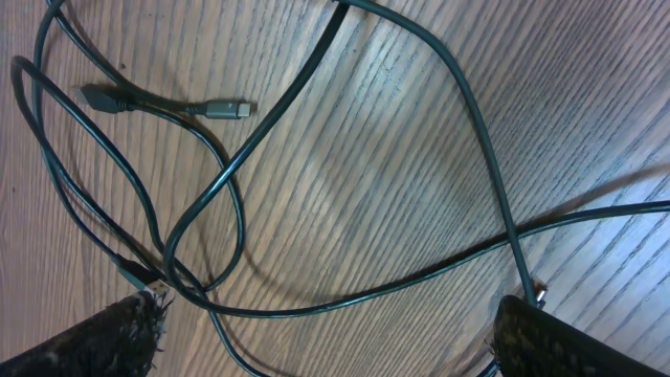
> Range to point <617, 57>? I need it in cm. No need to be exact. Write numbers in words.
fifteen centimetres
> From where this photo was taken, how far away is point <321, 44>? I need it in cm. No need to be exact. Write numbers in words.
seventeen centimetres
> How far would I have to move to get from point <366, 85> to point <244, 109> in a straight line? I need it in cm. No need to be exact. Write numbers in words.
seven centimetres
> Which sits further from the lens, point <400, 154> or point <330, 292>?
point <330, 292>
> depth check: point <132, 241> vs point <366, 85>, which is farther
point <132, 241>
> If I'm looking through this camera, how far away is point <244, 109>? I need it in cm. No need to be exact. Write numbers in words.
twenty centimetres
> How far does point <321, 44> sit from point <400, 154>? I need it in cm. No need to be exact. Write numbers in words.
seven centimetres
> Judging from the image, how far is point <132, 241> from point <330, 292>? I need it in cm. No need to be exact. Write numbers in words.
sixteen centimetres
